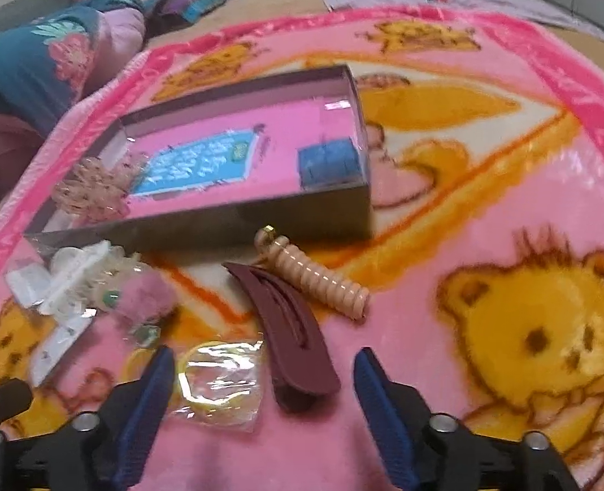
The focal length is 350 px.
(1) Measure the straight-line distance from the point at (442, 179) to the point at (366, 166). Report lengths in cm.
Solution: About 7.3 centimeters.
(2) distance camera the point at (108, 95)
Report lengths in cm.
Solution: About 58.6 centimeters from the camera.
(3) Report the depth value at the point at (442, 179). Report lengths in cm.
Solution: I'd say 24.4 centimeters.
